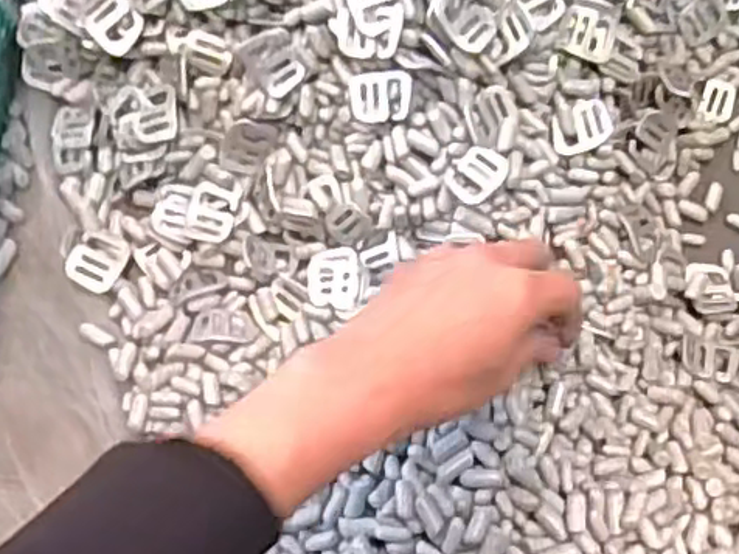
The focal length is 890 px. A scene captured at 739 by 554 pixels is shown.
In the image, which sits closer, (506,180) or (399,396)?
(399,396)

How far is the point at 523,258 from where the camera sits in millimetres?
389

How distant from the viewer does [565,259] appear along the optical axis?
477 mm

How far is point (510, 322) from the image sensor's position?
1.185ft

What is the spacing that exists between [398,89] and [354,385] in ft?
0.64

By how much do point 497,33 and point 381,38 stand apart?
0.06m

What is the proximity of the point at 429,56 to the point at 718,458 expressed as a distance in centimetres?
25.8

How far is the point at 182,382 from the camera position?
0.48 metres

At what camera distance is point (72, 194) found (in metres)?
0.52

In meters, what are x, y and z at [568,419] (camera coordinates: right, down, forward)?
(0.101, 0.072, 0.440)

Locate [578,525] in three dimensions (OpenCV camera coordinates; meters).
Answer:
(0.096, 0.115, 0.399)

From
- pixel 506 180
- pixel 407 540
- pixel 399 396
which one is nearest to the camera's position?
pixel 399 396

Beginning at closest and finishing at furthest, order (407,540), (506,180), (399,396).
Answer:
(399,396) < (407,540) < (506,180)

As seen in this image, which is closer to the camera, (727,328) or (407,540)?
(407,540)

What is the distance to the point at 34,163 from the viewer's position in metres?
0.53

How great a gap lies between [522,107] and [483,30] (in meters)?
0.05

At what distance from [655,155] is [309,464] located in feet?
1.00

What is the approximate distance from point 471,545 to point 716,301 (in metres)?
0.21

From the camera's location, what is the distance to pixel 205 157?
1.704ft

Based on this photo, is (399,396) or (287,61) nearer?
(399,396)

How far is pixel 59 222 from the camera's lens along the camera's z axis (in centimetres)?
51.1

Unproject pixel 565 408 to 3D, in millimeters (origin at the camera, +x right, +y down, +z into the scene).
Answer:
(101, 68, 445)

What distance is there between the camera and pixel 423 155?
0.48 m
